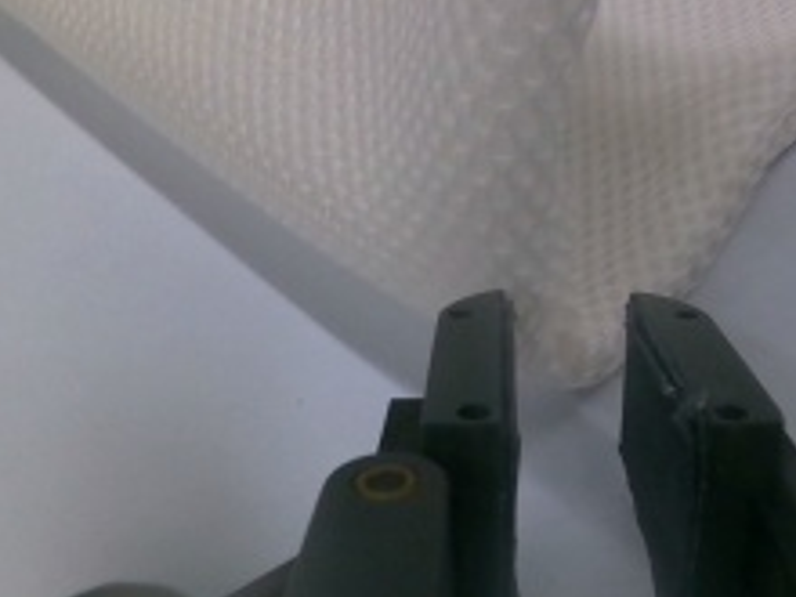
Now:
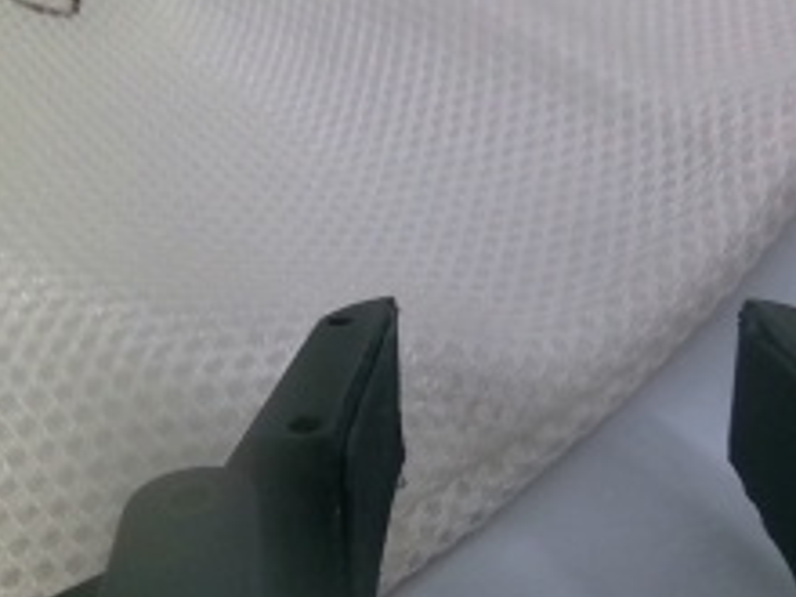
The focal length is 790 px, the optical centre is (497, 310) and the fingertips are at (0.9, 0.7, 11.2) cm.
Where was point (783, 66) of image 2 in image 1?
[728, 61]
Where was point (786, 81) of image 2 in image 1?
[731, 76]
